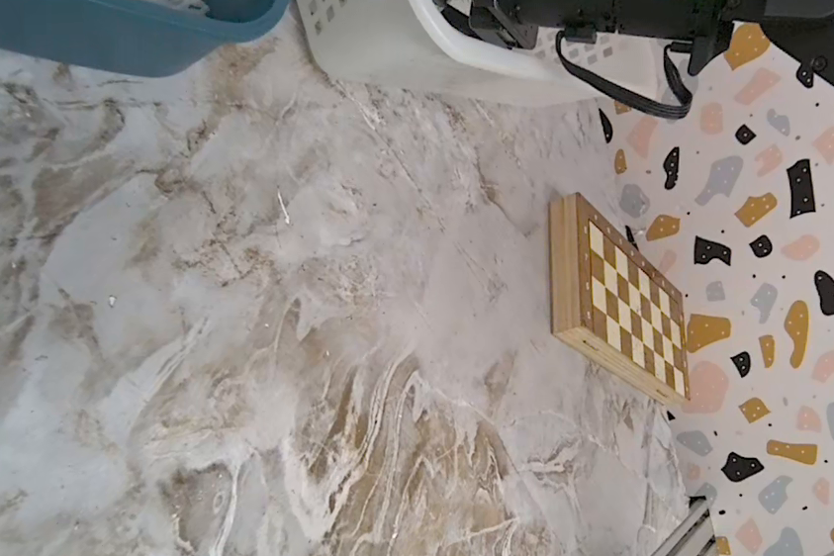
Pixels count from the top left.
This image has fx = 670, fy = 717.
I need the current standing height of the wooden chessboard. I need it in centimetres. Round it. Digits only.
3

